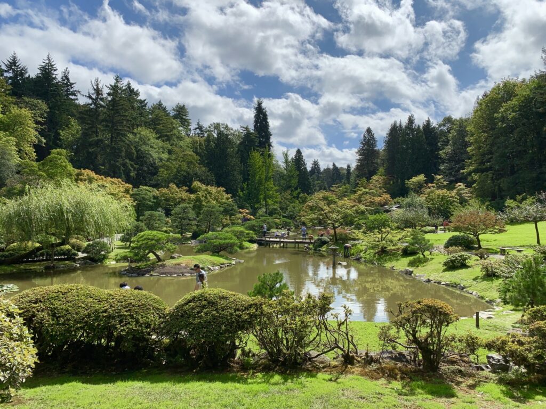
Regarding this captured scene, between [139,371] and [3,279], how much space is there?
12.7 m

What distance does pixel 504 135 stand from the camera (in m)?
32.8

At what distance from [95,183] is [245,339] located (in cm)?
2097

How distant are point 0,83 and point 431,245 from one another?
140 ft

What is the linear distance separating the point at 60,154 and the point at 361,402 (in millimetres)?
30923

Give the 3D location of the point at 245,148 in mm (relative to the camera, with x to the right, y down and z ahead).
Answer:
(-4321, -8767, 48875)

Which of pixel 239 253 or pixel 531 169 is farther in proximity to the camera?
pixel 531 169

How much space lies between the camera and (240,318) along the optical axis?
5.18 meters

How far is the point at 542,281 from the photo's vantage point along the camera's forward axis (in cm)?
735

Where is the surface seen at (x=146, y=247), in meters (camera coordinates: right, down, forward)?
(-6.51, 2.24, 16.05)

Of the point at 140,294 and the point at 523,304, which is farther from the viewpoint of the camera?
the point at 523,304

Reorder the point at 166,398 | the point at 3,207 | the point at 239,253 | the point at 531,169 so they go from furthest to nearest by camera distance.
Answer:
the point at 531,169 > the point at 239,253 > the point at 3,207 > the point at 166,398

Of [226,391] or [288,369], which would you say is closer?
[226,391]

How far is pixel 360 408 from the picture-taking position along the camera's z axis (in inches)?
157

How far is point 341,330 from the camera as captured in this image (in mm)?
5668

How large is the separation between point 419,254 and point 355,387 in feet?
50.0

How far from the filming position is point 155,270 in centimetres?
1552

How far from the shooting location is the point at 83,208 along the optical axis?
15.8 meters

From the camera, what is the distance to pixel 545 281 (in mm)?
7305

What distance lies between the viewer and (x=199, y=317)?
5.14m

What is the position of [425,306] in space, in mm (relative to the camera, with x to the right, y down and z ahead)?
(2441, 1637, 4980)

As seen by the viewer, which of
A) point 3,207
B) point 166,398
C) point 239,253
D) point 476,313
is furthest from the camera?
point 239,253

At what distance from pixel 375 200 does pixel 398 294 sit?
27709 millimetres
